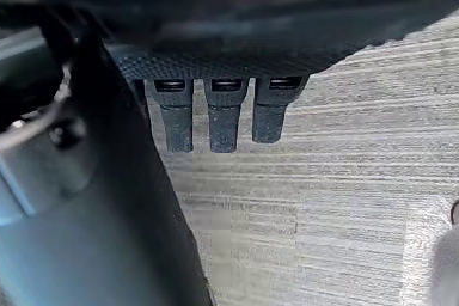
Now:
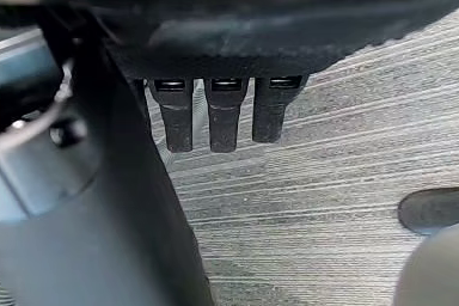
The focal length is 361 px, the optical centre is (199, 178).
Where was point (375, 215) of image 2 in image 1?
[261, 210]
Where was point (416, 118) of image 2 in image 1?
[305, 134]
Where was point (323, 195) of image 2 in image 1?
[225, 186]
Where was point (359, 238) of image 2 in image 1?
[245, 227]
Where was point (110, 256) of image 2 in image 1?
on the gripper
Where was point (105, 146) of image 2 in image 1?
on the gripper
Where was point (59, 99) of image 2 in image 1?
on the gripper
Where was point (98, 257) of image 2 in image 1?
on the gripper
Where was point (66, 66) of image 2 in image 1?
on the gripper
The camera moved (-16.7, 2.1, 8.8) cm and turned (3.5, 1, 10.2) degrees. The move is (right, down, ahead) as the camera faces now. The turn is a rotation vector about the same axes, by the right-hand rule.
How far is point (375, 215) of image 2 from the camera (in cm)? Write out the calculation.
Match in image 1: (261, 210)
Lens distortion: small
Corrected for the turn = (261, 210) rotated by (-3.5, -1, -10.2) degrees = (262, 221)
Disparity in x = 262 - 375 = -113 px
Pixels from centre = 262 - 199 = 63 px
Depth = (focal length * move right - pixels from centre * move ahead) / disparity = (361 * (-16.7) - 63 * 8.8) / (-113) = (-6028.7 - 554.4) / (-113) = -6583.1 / (-113) = 58.3 cm
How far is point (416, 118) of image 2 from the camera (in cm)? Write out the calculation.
Match in image 1: (305, 134)
Lens distortion: small
Corrected for the turn = (305, 134) rotated by (-3.5, -1, -10.2) degrees = (290, 139)
Disparity in x = 290 - 416 = -126 px
Pixels from centre = 290 - 199 = 91 px
Depth = (focal length * move right - pixels from centre * move ahead) / disparity = (361 * (-16.7) - 91 * 8.8) / (-126) = (-6028.7 - 800.8) / (-126) = -6829.5 / (-126) = 54.2 cm
